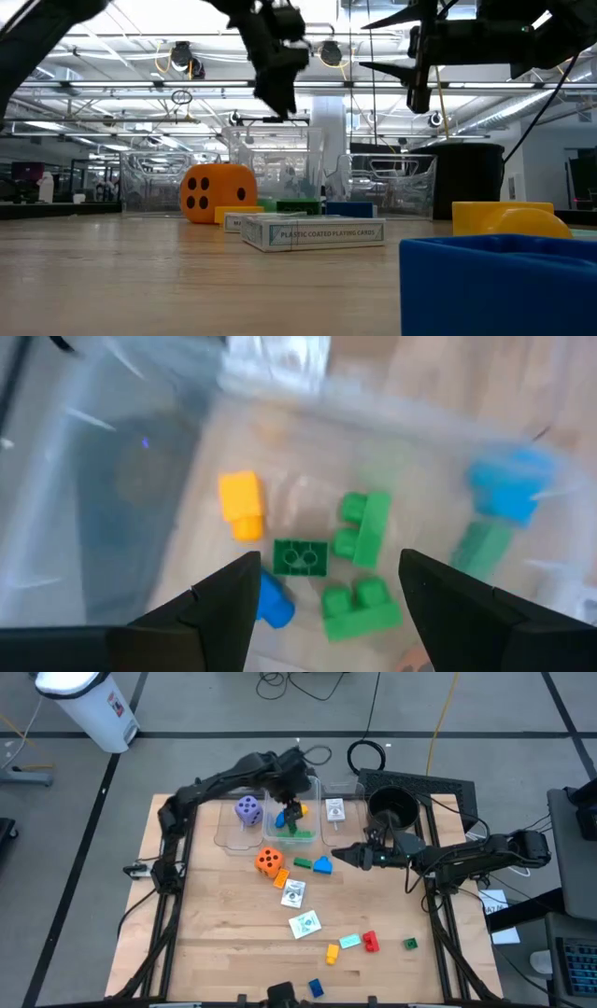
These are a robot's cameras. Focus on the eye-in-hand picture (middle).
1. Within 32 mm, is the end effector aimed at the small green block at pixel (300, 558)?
no
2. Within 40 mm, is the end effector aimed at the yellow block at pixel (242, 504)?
no
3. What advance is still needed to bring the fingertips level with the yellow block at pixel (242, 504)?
About 14.2 cm.
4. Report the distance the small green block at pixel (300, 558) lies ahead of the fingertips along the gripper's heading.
12.1 cm from the fingertips.
